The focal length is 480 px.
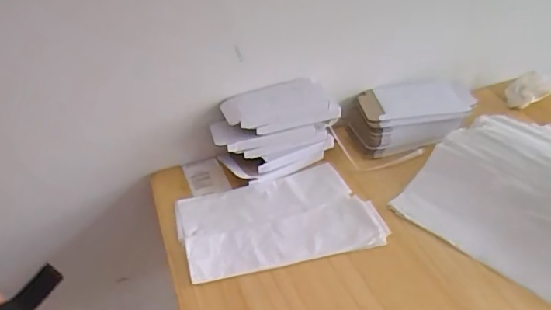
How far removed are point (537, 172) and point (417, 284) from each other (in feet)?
0.717

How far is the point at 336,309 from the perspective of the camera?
1.803 feet

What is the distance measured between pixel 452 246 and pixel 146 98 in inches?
19.05

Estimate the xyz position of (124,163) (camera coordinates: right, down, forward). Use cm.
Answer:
(-24.2, 1.4, 75.8)

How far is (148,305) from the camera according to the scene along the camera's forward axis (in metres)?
0.916

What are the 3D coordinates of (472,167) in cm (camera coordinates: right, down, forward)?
(26.5, 1.7, 65.5)

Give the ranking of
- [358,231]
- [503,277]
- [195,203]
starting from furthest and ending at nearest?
[195,203]
[358,231]
[503,277]

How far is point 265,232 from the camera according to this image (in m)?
0.642

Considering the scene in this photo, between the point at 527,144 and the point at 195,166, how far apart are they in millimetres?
485

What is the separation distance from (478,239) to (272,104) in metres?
0.340

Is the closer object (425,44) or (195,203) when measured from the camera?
(195,203)

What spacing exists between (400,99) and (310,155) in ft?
0.639

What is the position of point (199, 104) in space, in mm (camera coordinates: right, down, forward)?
(-120, -79, 747)

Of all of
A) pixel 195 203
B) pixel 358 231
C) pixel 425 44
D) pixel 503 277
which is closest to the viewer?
pixel 503 277

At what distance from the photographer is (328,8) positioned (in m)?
0.736

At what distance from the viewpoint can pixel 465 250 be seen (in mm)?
593

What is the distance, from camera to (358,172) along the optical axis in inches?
29.08

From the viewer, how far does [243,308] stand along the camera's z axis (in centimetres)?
54.5

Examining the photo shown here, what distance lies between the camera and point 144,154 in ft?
2.489

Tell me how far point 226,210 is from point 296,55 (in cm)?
34.3

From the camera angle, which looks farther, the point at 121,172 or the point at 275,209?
the point at 121,172

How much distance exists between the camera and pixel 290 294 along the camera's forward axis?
56.4 centimetres

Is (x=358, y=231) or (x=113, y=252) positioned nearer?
(x=358, y=231)
